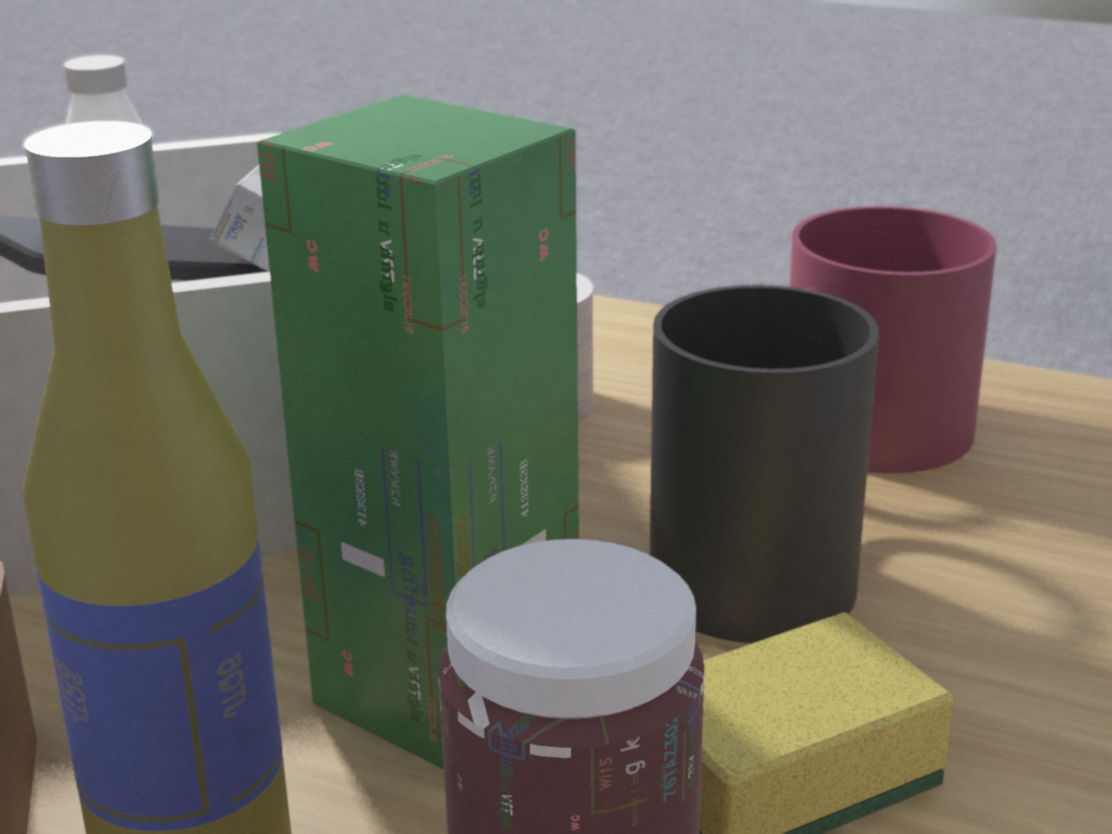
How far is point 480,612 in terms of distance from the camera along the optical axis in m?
0.398

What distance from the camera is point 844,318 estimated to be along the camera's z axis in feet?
1.972

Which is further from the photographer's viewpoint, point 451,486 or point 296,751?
point 296,751

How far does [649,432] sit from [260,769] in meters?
0.336

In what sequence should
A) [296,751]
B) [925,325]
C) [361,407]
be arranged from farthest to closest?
[925,325] → [296,751] → [361,407]

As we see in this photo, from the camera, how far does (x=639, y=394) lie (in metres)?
0.790

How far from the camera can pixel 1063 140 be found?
358.9 cm

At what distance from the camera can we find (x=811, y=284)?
69.7 centimetres

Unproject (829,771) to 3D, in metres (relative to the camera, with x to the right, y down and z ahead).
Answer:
(0.084, 0.109, 0.489)

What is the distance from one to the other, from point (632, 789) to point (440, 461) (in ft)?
0.414

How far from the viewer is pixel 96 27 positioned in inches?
187.68

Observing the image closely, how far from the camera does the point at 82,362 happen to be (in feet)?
1.308

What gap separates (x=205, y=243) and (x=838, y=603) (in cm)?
31.9

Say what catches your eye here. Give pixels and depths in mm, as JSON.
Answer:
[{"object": "jar", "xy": [572, 694], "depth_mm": 378}, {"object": "box", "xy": [419, 379], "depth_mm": 467}]

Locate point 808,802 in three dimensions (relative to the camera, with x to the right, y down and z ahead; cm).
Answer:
(7.8, 11.9, 48.9)

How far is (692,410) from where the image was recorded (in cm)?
56.4

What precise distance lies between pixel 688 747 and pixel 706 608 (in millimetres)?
194

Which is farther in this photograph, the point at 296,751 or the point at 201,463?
the point at 296,751
